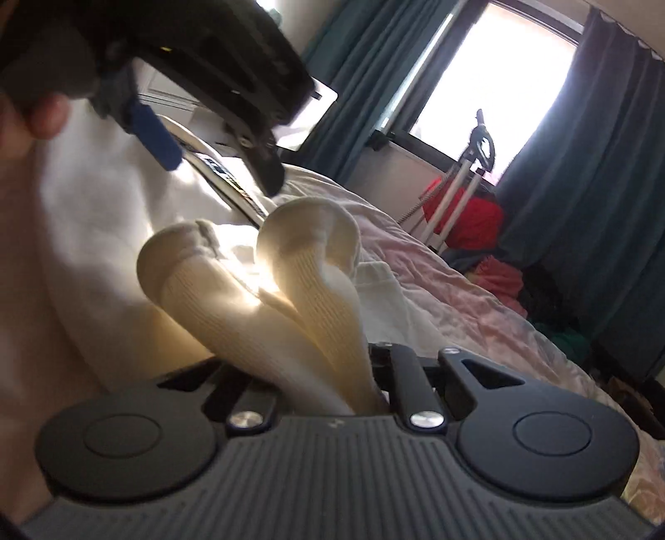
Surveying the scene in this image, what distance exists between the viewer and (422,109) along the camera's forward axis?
1679 millimetres

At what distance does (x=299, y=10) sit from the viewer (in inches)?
58.20

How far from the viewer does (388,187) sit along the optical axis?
1.723m

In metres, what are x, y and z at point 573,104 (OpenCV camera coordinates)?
(1.232, -0.811, 1.124)

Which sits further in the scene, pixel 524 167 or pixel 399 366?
pixel 524 167

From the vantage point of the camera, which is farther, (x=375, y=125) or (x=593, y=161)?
(x=375, y=125)

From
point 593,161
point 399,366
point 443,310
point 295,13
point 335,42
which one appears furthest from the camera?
point 335,42

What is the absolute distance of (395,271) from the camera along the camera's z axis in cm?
46.9

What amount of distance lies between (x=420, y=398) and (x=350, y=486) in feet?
0.099

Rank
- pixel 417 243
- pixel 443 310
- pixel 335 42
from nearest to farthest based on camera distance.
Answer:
pixel 443 310 < pixel 417 243 < pixel 335 42

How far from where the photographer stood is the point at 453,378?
7.5cm

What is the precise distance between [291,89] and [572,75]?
1.876 meters

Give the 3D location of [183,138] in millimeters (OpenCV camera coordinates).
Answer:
(-206, -160, 353)

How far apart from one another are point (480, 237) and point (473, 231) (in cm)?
4.5

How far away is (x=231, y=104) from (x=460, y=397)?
0.138 meters

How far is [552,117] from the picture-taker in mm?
1204

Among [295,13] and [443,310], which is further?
[295,13]

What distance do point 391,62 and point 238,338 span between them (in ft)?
6.492

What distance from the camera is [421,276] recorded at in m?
0.488

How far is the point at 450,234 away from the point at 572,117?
3.174ft

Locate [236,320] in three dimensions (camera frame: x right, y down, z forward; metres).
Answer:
(-0.026, 0.016, 0.076)

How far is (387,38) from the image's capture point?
1.590 metres

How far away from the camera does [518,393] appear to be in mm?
59
